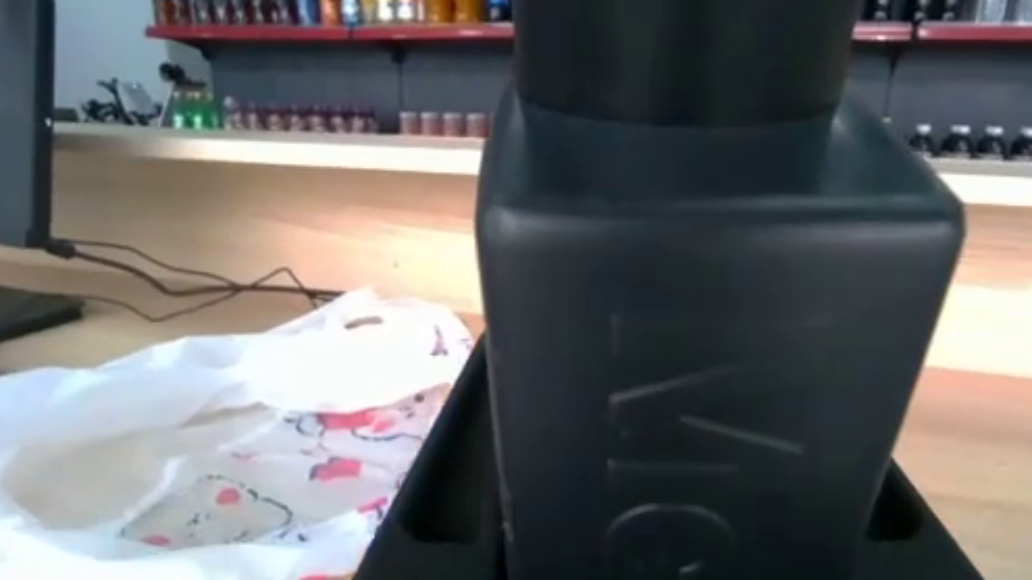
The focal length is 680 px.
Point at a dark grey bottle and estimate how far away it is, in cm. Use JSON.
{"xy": [723, 231], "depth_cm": 4.9}
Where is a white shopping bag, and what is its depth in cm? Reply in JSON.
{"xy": [163, 485], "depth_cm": 34.6}
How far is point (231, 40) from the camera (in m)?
2.10
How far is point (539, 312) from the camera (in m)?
0.05
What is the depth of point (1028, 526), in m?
0.38
